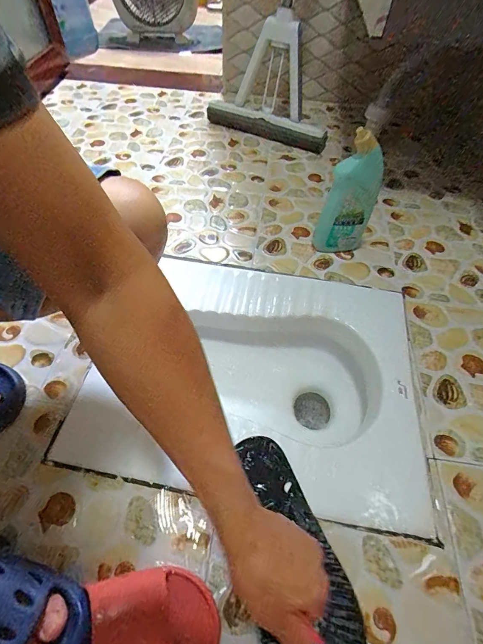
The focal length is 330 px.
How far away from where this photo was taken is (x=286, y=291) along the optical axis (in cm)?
66.4

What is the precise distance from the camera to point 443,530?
1.439 ft

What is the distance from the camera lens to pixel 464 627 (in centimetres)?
38.6

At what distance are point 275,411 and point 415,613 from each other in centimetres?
34.1

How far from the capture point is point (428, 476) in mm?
478

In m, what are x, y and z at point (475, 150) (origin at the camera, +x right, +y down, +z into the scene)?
(0.536, -0.394, 0.763)

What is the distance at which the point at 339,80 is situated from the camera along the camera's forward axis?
3.342ft

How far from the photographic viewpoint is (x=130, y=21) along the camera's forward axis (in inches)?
56.60

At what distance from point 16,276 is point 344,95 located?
1.13 m

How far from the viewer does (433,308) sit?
64.4cm

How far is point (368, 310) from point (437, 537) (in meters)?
0.36

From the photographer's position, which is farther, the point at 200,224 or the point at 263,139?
the point at 263,139

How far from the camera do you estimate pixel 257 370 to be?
0.68 m

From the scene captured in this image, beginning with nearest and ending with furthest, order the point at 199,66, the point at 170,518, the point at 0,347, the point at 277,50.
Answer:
the point at 170,518
the point at 0,347
the point at 277,50
the point at 199,66

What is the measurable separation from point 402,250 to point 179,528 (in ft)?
2.24

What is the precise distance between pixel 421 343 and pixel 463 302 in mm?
158

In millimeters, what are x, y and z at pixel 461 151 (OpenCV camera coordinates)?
(520, -402, 785)

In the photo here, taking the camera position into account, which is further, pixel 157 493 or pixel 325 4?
pixel 325 4

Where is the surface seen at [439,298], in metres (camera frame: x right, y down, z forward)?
(0.390, -0.047, 0.663)

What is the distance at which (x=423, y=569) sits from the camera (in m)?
0.41

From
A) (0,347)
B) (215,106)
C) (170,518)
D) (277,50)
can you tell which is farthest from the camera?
(215,106)

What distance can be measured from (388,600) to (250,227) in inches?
26.50
